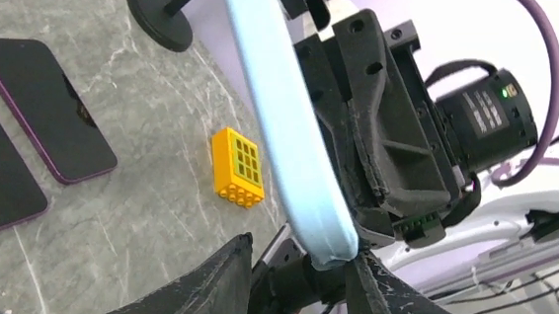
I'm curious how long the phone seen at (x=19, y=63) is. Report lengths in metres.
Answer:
0.148 m
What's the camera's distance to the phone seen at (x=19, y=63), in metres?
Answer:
0.390 m
